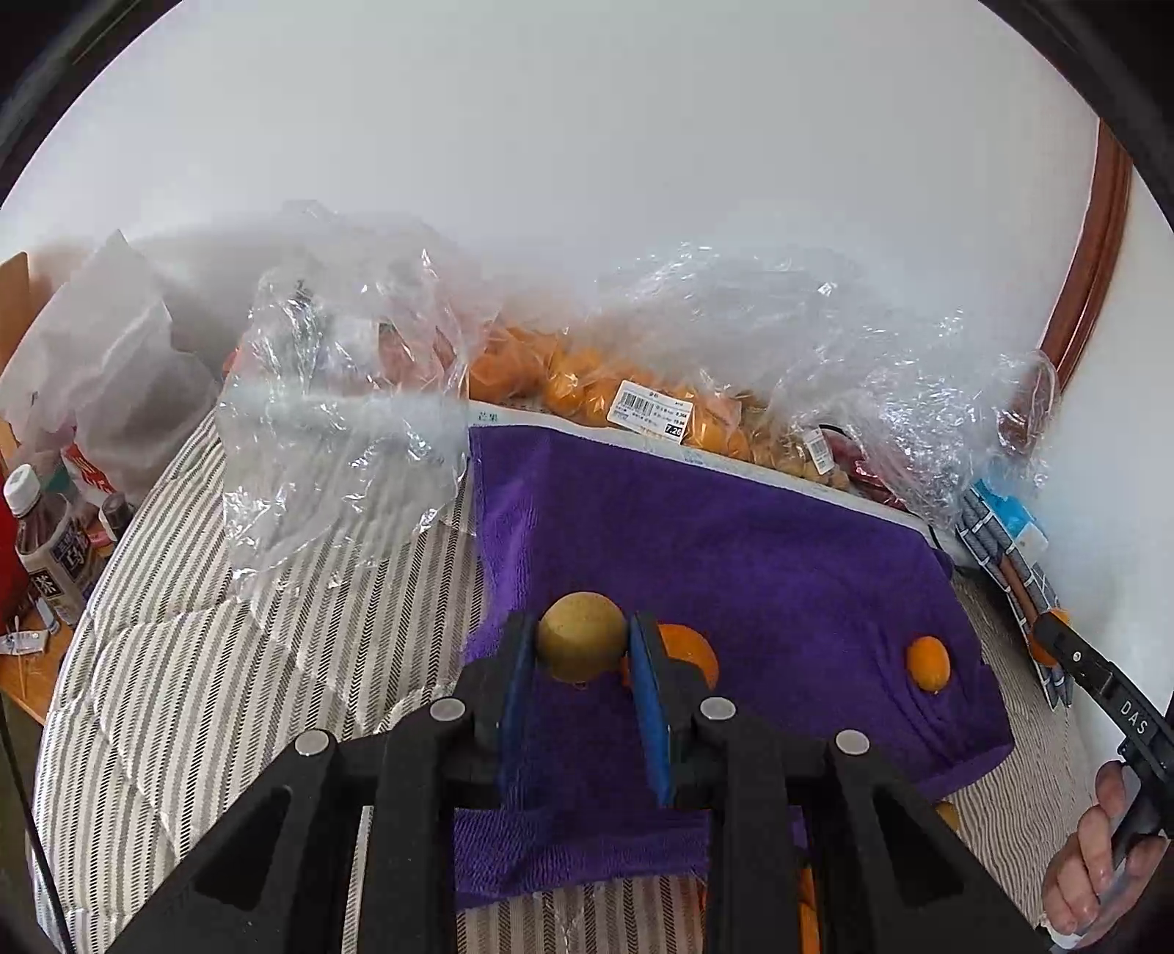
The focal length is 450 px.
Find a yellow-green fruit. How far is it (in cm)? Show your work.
Location: (585, 627)
Edge pixels: (581, 592), (581, 682)
Size in pixels = 682 - 592 = 90 px
Real size ≈ 2.4 cm
Distance from the camera = focal length * real size / size in pixels = 450 * 2.4 / 90 = 12.0 cm
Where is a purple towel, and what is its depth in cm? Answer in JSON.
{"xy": [808, 597], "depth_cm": 25.2}
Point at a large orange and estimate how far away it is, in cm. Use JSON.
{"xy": [927, 657], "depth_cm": 21.4}
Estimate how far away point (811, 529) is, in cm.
28.2
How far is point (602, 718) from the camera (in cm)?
16.9
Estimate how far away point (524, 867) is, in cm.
9.7
